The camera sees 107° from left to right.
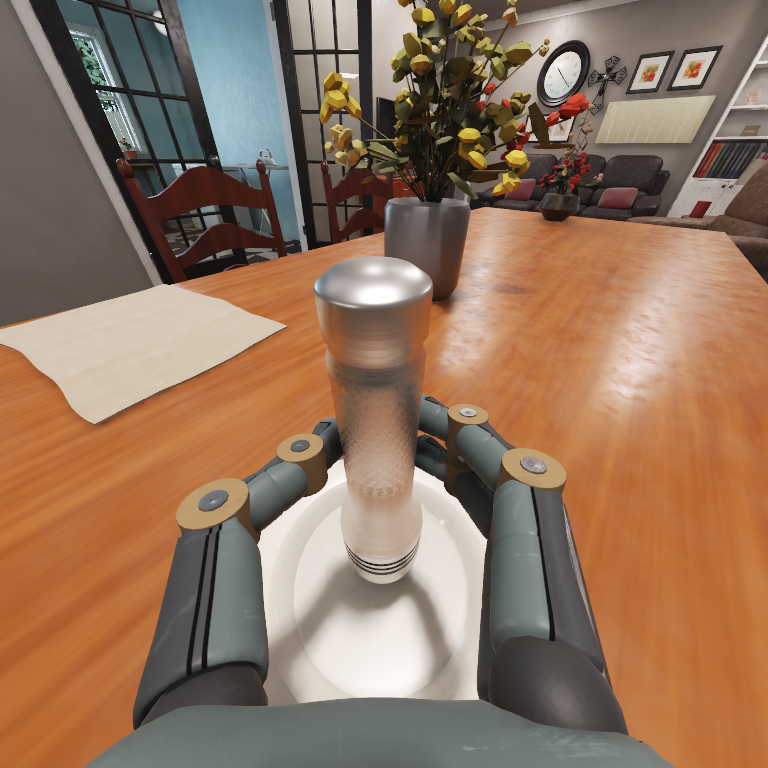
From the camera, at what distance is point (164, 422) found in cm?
29.8

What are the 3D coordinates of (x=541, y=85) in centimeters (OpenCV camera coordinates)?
(212.1, -402.0, 379.5)

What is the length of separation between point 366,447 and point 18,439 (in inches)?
15.81

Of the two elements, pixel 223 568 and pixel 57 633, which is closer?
pixel 223 568

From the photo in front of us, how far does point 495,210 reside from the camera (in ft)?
5.075

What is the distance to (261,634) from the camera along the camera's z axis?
5.2cm

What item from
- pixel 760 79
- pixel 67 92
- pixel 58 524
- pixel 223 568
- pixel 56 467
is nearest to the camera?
pixel 223 568

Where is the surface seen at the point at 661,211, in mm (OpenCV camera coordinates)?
(3653, -2271, 3709)

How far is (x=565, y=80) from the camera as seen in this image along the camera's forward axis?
144.07 inches

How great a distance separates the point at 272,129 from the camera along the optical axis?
3460mm

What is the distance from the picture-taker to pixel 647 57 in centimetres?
319.8

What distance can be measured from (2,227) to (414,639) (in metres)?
2.839

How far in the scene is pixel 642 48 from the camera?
3.206m

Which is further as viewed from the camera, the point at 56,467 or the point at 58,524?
the point at 56,467

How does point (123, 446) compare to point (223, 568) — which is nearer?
point (223, 568)

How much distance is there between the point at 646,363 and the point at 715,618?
0.327m

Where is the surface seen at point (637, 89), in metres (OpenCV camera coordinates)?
(3.012, -3.499, 3.348)

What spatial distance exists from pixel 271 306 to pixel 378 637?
51.2 centimetres

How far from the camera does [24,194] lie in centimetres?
162.9

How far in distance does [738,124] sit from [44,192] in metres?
6.261

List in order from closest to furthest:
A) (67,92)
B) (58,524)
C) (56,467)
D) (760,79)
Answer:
(58,524), (56,467), (67,92), (760,79)

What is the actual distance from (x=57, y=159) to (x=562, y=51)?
5401mm

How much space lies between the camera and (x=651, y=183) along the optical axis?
3430 millimetres
